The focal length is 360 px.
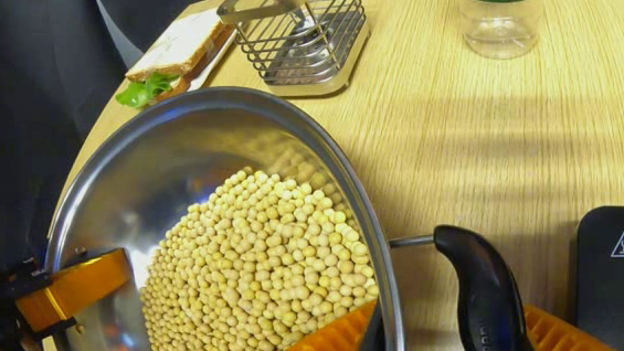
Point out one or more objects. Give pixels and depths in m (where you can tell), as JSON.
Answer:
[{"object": "steel pot", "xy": [173, 181], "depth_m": 0.248}, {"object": "wire basket", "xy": [300, 27]}]

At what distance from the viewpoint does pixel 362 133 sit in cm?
23.1

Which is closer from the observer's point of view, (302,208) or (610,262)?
(610,262)

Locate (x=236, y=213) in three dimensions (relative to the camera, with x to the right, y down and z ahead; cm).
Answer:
(-5.1, 2.8, 23.4)

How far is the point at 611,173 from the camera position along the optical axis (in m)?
0.145

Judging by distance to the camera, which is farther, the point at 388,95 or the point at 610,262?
the point at 388,95

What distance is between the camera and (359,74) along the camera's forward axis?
0.262 metres

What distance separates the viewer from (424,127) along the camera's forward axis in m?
0.213

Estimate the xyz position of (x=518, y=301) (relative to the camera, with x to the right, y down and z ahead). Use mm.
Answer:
(71, 55, 106)

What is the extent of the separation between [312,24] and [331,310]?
0.775ft

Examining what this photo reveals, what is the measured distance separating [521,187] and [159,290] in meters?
0.257

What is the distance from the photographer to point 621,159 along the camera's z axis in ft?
0.478

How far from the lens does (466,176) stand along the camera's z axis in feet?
0.608

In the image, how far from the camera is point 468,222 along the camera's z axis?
0.171 m

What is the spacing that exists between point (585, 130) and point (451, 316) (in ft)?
0.489

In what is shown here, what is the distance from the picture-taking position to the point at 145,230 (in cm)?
25.1

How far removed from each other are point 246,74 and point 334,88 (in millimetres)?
106
